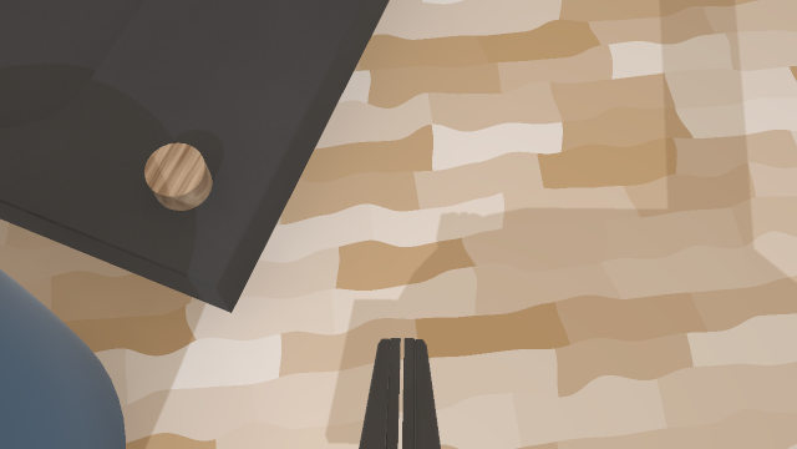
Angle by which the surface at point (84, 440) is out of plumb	2°
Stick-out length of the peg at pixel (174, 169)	0.008 m
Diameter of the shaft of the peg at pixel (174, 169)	0.013 m
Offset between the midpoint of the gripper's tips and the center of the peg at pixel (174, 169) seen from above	0.065 m
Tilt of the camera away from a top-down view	23°
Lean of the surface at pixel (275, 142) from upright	90°
